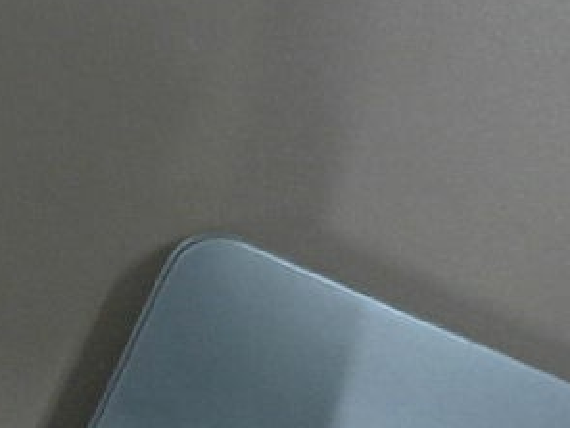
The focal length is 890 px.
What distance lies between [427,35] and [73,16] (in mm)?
73

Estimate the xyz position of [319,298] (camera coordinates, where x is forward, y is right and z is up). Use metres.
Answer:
(0.182, 0.007, -0.017)

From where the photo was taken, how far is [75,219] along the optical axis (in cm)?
17.5

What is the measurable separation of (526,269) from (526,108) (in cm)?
3.6

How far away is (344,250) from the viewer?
0.189 meters

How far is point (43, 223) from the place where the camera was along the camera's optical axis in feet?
0.571

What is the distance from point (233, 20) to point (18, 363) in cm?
7.9

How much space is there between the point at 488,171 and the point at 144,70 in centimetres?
7.8

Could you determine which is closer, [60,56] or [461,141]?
[60,56]

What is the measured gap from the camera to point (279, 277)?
0.591ft

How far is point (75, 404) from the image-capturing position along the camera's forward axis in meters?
0.178

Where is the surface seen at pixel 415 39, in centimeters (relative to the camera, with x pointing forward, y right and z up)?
(18.9, 2.8, 3.8)

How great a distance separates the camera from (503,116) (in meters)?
0.196

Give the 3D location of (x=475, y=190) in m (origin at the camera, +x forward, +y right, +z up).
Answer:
(0.195, 0.042, 0.005)

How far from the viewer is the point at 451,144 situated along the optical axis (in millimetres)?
193

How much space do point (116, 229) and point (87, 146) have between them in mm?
17

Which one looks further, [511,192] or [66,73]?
[511,192]

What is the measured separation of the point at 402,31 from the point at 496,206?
0.145 ft

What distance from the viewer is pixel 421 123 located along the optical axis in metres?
0.191

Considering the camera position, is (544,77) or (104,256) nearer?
(104,256)

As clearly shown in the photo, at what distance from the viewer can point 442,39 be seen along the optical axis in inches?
7.51
